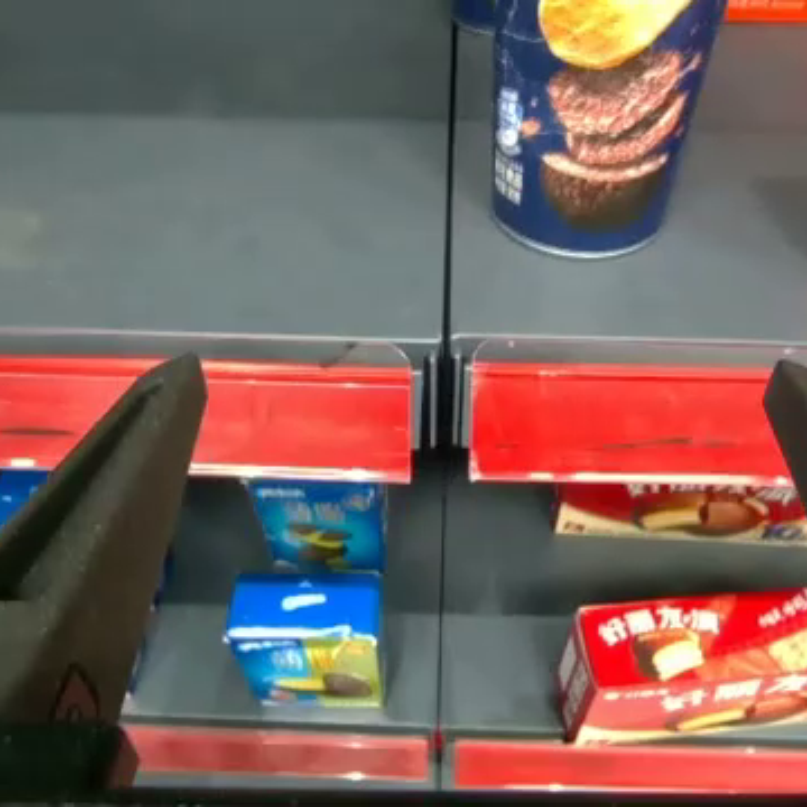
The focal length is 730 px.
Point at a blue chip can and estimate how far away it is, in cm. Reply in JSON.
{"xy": [604, 59], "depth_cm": 20.6}
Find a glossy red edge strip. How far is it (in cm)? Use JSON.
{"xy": [494, 765], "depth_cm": 51.8}
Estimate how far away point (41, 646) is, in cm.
7.1
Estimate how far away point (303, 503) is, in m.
0.520
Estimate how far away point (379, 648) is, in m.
0.476
